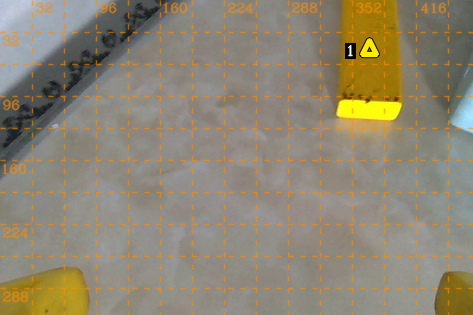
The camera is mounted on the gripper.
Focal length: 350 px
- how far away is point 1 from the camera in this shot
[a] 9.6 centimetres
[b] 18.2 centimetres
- b
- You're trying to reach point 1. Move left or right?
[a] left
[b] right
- b
